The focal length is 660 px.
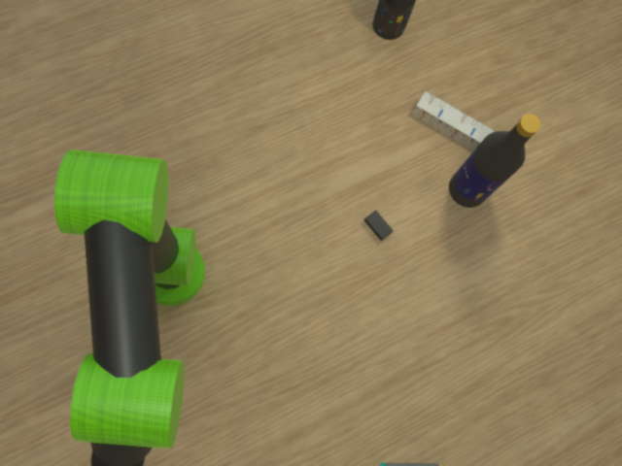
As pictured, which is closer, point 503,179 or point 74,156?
point 74,156

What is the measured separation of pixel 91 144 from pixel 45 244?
203mm

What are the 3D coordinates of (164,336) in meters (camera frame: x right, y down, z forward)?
(-0.254, 0.180, 1.152)

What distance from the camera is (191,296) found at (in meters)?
1.15

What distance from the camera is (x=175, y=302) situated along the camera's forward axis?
1.14 metres

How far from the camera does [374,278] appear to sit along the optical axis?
1.21 metres

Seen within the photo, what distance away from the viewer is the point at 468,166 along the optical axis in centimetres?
114.3

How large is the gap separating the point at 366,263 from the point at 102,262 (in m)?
0.62

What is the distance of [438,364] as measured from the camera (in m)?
1.18

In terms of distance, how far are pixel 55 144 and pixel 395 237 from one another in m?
0.65

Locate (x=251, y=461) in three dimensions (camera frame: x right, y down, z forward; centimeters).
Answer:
(-10.0, 38.3, 111.0)

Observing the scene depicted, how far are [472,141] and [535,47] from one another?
0.28 metres

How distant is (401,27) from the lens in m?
1.30

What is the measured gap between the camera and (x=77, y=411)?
0.65 m

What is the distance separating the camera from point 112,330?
67.0 centimetres

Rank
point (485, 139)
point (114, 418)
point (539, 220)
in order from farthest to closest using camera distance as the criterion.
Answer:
point (539, 220) → point (485, 139) → point (114, 418)

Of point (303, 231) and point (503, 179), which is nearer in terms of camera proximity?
point (503, 179)
